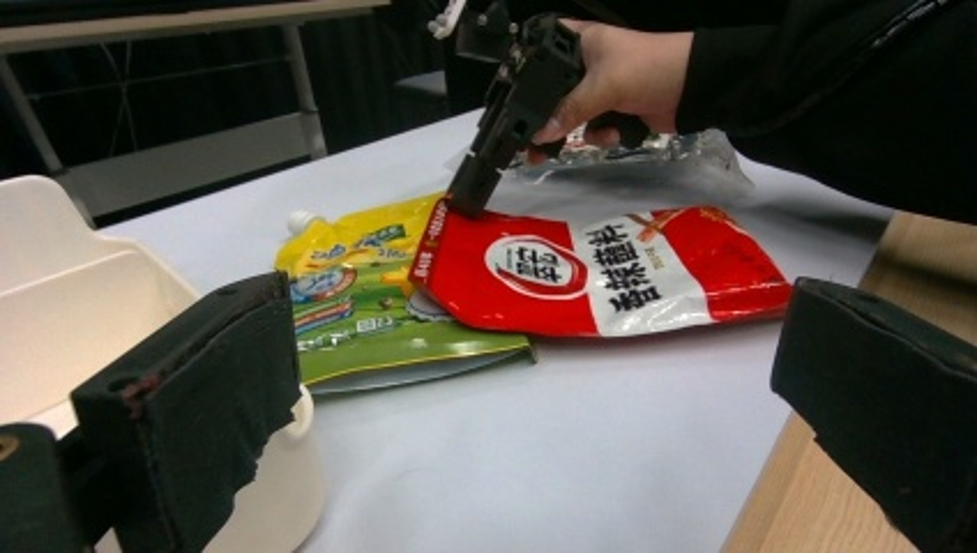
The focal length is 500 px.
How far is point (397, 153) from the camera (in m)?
0.554
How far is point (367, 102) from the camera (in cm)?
233.3
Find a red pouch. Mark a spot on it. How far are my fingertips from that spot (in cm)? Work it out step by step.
Where the fingertips would meet: at (531, 310), depth: about 11.4 cm
Red pouch: at (655, 270), depth: about 29.4 cm
Ahead = object depth - fingertip depth = 29.4 - 11.4 = 18.0 cm
Right of the fingertips: about 8.8 cm
Down from the fingertips: about -1.1 cm
Straight-line distance = sqrt(ahead^2 + right^2 + down^2) = sqrt(18.0^2 + 8.8^2 + (-1.1)^2) = 20.1 cm
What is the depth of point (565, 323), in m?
0.256
